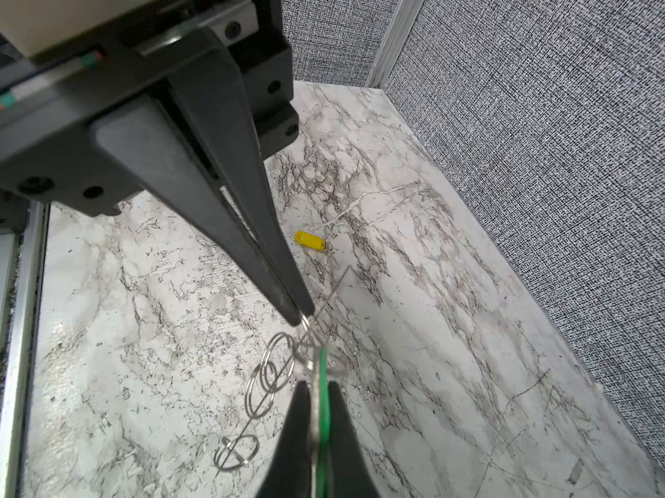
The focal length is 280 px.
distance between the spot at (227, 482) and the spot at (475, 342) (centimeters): 36.7
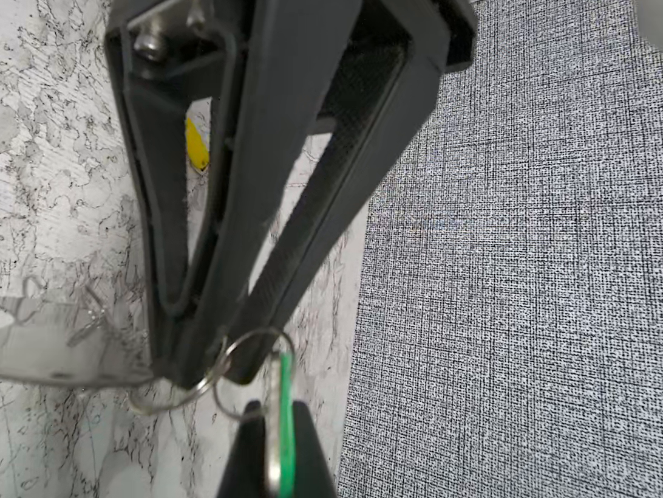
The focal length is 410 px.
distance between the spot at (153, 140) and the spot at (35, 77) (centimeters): 23.8
